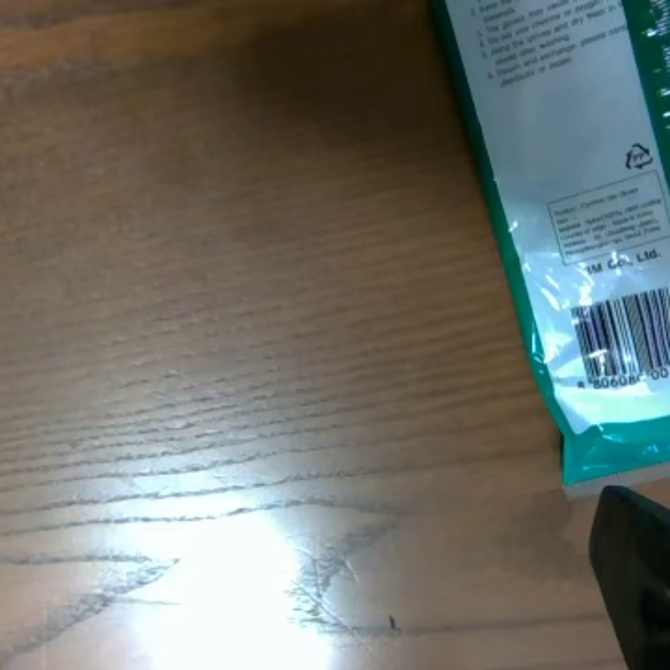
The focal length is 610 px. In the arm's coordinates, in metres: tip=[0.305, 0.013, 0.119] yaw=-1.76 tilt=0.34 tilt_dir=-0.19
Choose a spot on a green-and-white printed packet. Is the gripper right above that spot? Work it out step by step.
Green-and-white printed packet: at (650, 187)
Where the gripper would land: (273, 394)
Gap right in the picture ≈ 0.119 m
Gap up in the picture ≈ 0.074 m
Picture right, in the arm's axes = (cos(yaw), sin(yaw)) = (cos(-1.76), sin(-1.76)) = (-0.188, -0.982)
Picture up, in the arm's axes = (-sin(yaw), cos(yaw)) = (0.982, -0.188)
Move = gap right * picture right + gap up * picture up = 0.119 * (-0.188, -0.982) + 0.074 * (0.982, -0.188) = (0.050, -0.131) m
Goal = tip + move = (0.305, 0.013) + (0.050, -0.131) = (0.355, -0.118) m
Length of the move = sqrt(0.050^2 + (-0.131)^2) = 0.140 m
Lined up (within 0.02 m)? 0.140 >= 0.02, so no
